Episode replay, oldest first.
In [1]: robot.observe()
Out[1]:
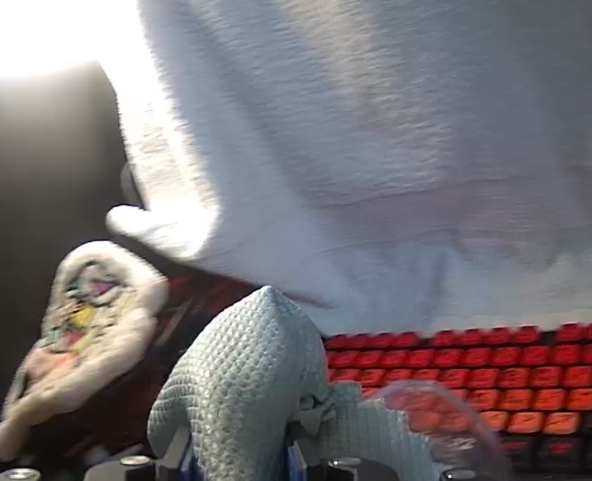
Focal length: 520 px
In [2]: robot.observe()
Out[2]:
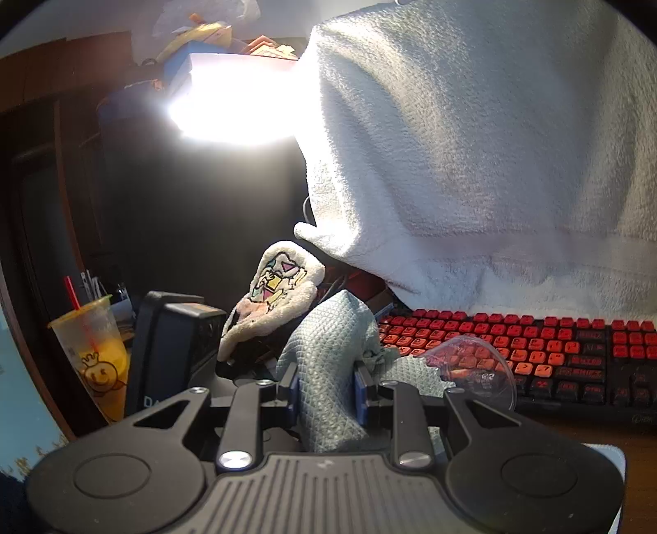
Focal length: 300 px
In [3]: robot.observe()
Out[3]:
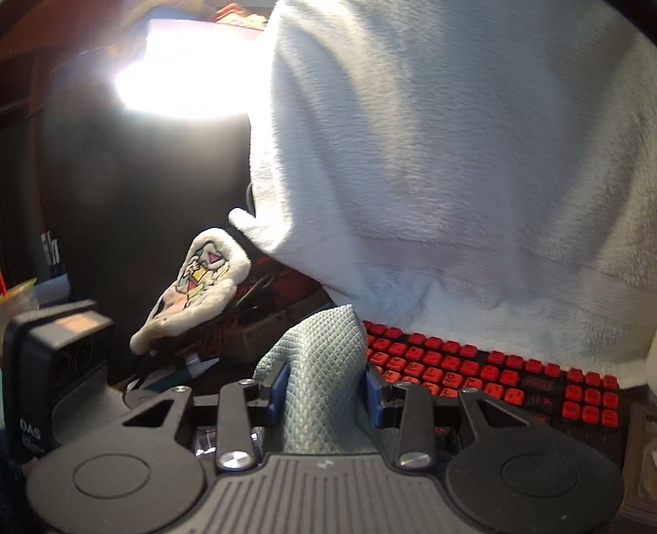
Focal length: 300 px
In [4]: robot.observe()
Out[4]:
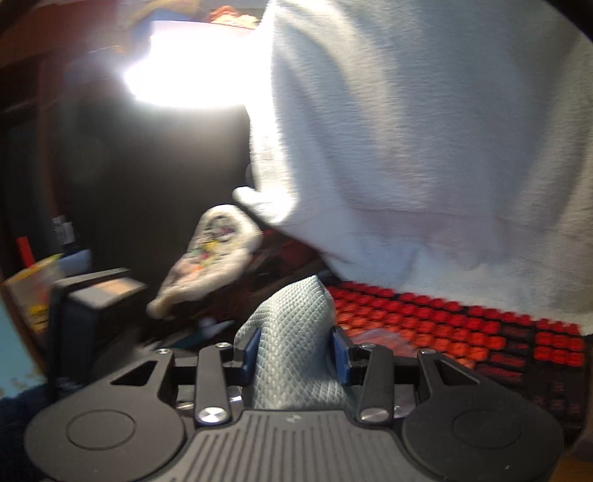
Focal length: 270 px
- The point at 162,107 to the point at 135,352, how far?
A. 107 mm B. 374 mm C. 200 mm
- B
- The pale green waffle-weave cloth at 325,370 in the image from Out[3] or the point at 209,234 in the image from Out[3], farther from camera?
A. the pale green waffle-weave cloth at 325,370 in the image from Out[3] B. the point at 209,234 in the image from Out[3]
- B
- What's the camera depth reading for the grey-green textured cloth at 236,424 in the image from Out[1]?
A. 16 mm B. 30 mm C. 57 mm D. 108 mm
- D
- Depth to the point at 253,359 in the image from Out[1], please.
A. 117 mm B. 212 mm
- A
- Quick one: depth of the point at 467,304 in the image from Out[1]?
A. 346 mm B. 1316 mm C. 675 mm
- A
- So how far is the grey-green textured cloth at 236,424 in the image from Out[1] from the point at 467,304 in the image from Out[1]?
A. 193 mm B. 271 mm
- B
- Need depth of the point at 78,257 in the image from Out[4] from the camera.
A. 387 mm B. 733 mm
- A
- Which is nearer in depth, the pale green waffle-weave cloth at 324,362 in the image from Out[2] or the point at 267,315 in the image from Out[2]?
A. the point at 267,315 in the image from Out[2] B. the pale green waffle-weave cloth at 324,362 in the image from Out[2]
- B
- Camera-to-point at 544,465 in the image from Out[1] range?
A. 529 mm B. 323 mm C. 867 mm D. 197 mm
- D
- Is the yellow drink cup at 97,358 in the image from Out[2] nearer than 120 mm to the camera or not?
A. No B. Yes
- A
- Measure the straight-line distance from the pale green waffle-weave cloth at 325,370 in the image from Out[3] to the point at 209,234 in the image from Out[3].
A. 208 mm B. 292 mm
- B
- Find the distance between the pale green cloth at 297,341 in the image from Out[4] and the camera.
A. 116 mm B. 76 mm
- A
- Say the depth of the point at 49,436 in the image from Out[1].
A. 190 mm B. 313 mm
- B
